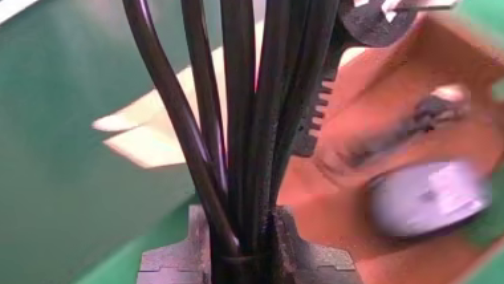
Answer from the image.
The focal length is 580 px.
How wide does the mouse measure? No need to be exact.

Looks like 0.06m.

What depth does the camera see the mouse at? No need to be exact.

Around 0.45m.

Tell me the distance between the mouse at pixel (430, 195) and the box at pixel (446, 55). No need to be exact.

That's roughly 0.15m.

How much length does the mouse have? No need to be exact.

Maybe 0.09m.

